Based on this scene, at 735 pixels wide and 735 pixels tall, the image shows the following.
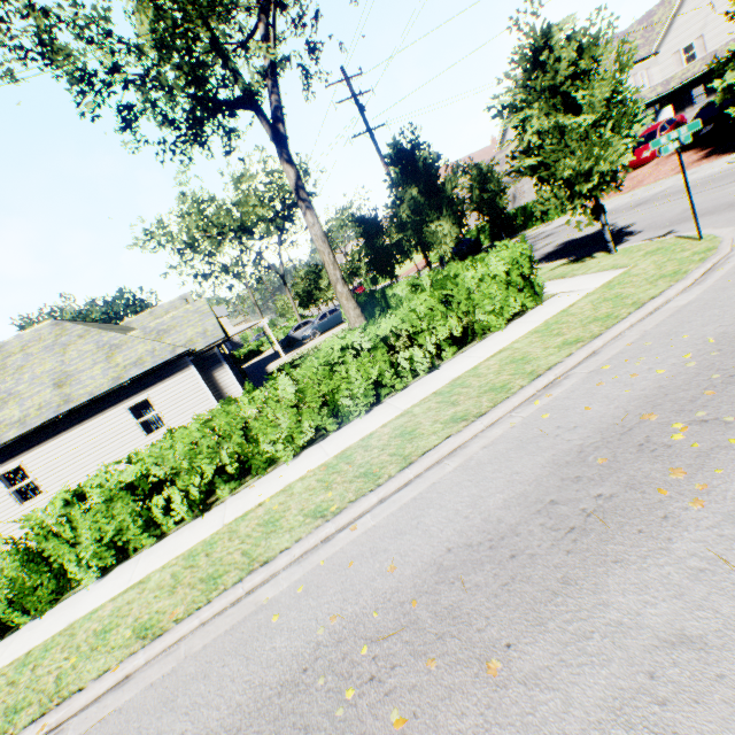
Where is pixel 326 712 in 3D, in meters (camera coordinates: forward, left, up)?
(2.95, 0.33, -2.77)

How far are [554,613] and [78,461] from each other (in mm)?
17793

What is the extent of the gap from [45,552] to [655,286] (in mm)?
12631

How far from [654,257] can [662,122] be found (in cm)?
2432

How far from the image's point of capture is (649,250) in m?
9.55

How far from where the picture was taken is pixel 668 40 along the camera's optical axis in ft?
107

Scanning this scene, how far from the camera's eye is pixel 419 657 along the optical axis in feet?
9.82

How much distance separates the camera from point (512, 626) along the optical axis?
2873 millimetres

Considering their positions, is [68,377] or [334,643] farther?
[68,377]

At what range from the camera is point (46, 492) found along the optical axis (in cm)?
1451

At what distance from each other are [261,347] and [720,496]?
4824 cm

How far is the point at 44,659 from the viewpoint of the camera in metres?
5.39

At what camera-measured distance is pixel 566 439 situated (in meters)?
4.58

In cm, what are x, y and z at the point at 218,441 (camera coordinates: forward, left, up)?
(762, 309, -154)

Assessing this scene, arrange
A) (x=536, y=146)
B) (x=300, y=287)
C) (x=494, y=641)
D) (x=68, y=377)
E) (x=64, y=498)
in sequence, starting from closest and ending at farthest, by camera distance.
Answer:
(x=494, y=641), (x=64, y=498), (x=536, y=146), (x=68, y=377), (x=300, y=287)

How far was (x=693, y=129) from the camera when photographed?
7.61 m

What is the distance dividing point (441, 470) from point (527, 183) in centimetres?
3409

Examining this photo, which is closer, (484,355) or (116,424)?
(484,355)

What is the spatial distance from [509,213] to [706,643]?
1287 inches

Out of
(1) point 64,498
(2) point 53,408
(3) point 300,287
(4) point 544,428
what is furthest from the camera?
(3) point 300,287

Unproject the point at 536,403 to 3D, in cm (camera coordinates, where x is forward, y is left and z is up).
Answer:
(565, -260, -56)

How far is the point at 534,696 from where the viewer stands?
241 centimetres

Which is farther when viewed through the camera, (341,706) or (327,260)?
(327,260)
